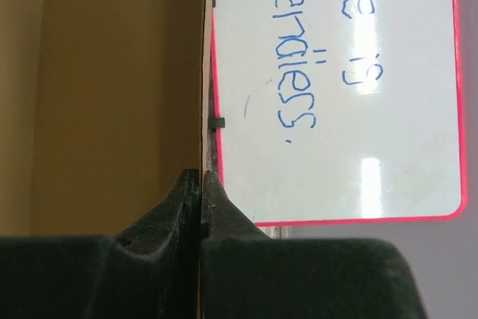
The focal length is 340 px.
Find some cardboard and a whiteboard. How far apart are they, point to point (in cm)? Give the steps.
Cardboard: pixel (43, 136), depth ≈ 27.0 cm
Whiteboard: pixel (336, 73), depth ≈ 41.6 cm
Offset across the image ≈ 29.9 cm
Depth offset = 41.6 - 27.0 = 14.6 cm
Straight-line distance = sqrt(offset across the image^2 + depth offset^2) = sqrt(29.9^2 + 14.6^2) = 33.3 cm
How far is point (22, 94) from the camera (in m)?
0.274
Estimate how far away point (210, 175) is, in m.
0.132
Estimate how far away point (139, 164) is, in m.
0.214
